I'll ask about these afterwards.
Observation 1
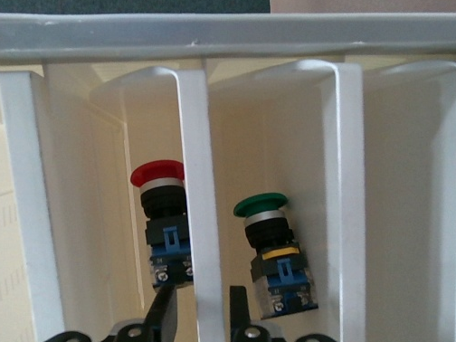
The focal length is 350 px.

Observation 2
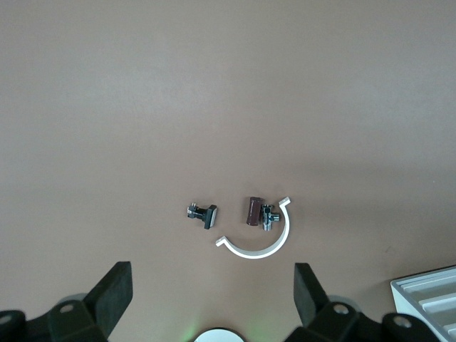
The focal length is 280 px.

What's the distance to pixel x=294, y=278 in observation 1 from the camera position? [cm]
20.9 cm
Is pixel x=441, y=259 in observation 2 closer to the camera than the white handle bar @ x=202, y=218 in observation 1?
no
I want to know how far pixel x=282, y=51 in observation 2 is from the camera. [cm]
57.7 cm
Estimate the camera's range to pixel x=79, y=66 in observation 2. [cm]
60.1 cm
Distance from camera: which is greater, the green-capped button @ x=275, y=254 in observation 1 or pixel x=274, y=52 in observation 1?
the green-capped button @ x=275, y=254 in observation 1
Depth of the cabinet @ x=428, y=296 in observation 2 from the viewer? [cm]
62.0 cm
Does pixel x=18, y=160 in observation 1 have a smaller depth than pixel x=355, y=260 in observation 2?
yes
